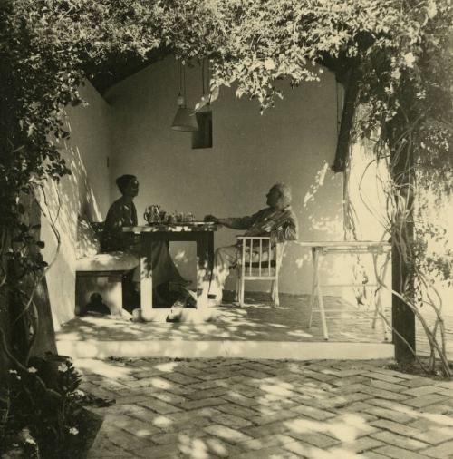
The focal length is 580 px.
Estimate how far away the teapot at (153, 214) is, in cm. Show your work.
Opposite edges: (152, 204), (152, 224)
Actual size ≈ 20.5 cm
Apparent size = 224 - 204 = 20 px
Depth = focal length · actual size / apparent size = 580 · 20.5 / 20 = 594.5 cm
